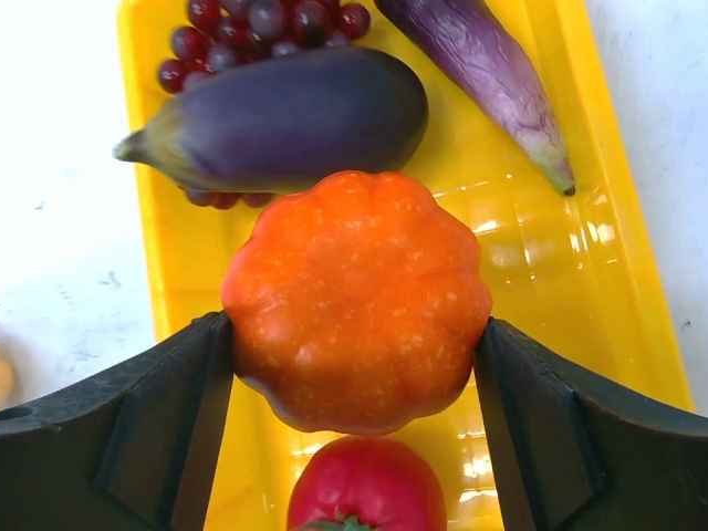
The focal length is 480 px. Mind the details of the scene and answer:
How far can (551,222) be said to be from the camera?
257mm

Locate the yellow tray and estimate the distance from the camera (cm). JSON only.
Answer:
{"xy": [584, 276], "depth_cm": 25.0}

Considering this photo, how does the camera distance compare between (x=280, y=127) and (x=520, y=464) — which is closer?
(x=520, y=464)

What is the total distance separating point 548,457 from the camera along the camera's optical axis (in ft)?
0.29

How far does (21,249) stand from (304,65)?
30.6 cm

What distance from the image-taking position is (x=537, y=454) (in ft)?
0.31

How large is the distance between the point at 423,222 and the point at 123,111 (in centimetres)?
31.5

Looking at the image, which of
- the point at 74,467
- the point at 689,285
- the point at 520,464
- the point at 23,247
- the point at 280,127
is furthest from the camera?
the point at 23,247

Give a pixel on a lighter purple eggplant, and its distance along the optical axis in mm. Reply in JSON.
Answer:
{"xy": [486, 66], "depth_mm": 241}

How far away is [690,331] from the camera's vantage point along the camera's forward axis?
9.26 inches

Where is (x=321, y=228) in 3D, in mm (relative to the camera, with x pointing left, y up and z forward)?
(9, 10, 133)

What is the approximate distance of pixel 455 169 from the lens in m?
0.28

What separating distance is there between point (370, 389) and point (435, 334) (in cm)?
2.2

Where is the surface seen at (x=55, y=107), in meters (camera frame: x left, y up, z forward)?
(0.238, 0.126, 0.386)

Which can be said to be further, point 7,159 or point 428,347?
point 7,159

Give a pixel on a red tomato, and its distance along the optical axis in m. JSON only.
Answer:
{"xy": [368, 487], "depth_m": 0.219}

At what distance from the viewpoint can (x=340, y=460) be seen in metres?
0.23

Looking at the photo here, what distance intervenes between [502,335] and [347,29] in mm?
215

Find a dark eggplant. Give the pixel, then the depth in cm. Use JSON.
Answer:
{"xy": [287, 117], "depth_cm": 21.3}

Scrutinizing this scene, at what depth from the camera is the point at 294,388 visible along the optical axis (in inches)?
4.89

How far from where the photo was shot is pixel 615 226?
0.20 meters
